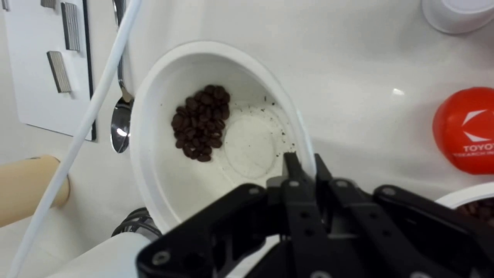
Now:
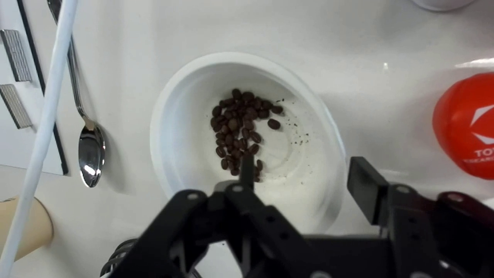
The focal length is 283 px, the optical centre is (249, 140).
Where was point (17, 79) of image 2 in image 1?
[67, 48]
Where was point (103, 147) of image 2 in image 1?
hidden
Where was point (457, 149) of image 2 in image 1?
[450, 144]
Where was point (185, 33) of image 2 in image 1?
[229, 26]
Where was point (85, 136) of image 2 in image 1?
[121, 105]
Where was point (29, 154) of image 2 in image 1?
[63, 117]
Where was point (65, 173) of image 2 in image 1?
[92, 139]
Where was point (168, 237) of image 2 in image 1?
on the gripper
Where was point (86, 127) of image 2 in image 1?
[123, 98]
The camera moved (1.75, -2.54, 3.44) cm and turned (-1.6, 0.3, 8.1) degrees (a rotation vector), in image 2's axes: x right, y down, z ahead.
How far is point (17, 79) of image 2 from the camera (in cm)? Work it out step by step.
Match in image 1: (67, 48)
Lens distortion: small
Without the rotation = (67, 48) rotated by (1.6, -0.3, -8.1) degrees = (52, 66)
Shift in x = 52 - 17 = 35 px
Pixels from centre = 52 - 249 = -197 px
Depth = (focal length * move right - pixels from centre * move ahead) / shift = (283 * 1.75 - (-197) * 3.44) / 35 = (495.25 - (-677.68)) / 35 = 1172.93 / 35 = 33.5 cm
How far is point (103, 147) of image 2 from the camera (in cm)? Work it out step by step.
Match in image 1: hidden, so can't triangulate
Estimated depth: about 32.4 cm
